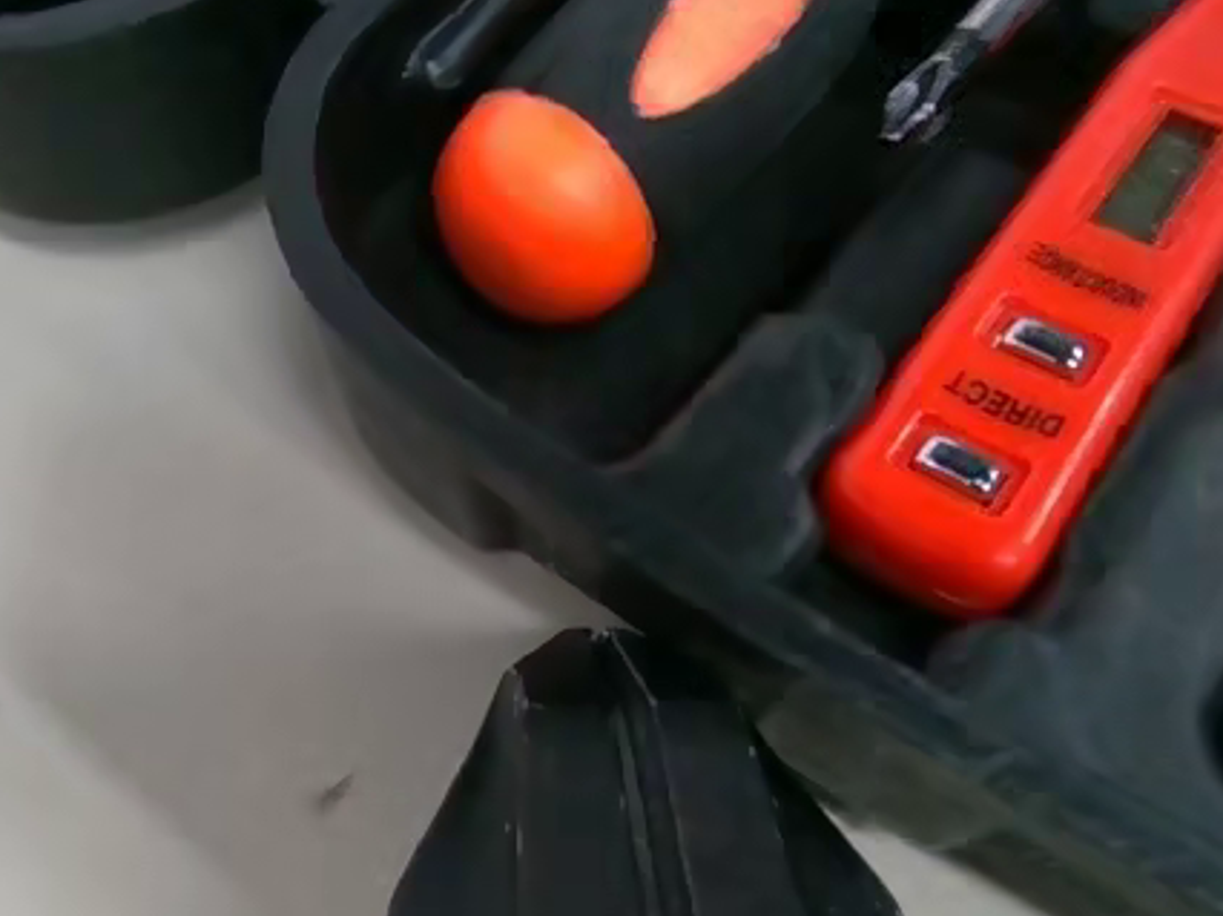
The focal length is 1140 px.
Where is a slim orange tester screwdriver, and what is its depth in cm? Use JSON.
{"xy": [1083, 297], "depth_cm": 9.3}
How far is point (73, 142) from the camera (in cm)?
10.8
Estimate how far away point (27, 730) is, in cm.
9.8
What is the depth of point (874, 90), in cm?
11.3
